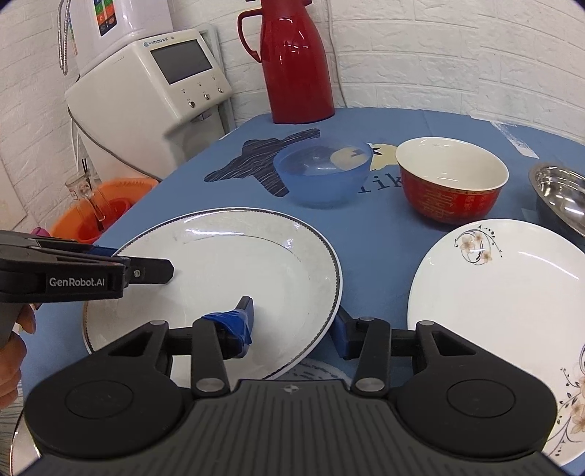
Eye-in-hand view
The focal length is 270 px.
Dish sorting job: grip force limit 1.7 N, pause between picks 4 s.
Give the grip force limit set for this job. 1.7 N
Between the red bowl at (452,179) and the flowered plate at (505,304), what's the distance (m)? Best guess: 0.150 meters.
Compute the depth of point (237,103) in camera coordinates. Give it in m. Looks like 0.667 meters.
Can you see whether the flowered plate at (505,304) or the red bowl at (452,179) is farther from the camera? I'd go with the red bowl.
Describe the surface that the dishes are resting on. They are on a table with a blue top or covering that has dark printed shapes.
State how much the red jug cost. Can't tell its price from the photo.
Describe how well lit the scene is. The scene is brightly and fairly evenly lit.
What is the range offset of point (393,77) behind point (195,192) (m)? 0.142 meters more distance.
